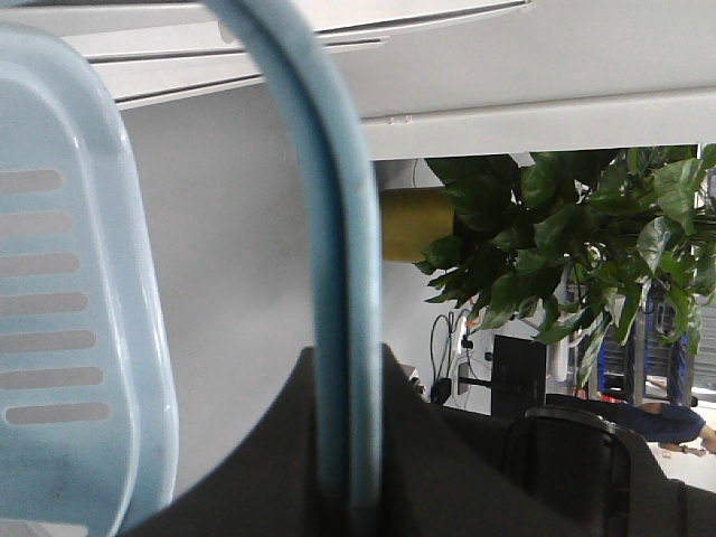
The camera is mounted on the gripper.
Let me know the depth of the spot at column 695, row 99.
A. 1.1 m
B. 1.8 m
A.
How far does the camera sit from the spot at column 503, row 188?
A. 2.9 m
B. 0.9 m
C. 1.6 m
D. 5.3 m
C.
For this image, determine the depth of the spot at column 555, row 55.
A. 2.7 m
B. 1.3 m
B.
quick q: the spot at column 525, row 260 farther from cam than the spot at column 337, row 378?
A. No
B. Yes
B.
